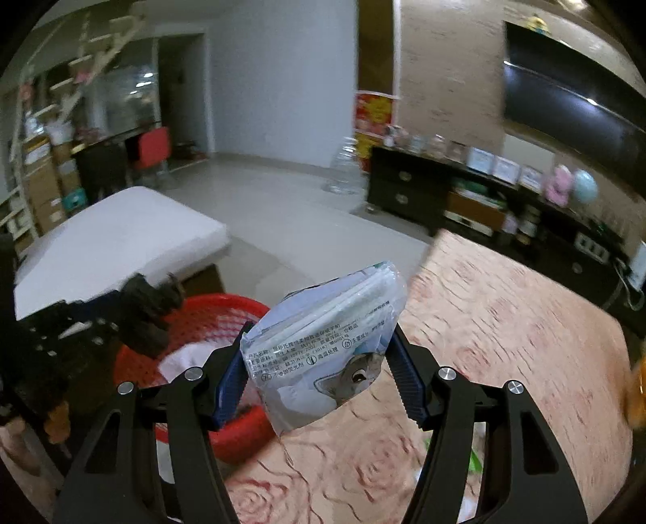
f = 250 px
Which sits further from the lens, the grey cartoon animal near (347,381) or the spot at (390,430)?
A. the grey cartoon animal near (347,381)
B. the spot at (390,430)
B

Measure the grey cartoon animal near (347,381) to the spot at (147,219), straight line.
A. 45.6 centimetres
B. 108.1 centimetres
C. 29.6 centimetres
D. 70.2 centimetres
D

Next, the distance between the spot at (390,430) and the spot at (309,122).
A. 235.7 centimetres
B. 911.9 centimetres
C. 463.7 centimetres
A

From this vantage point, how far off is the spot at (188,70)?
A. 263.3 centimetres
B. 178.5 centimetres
A

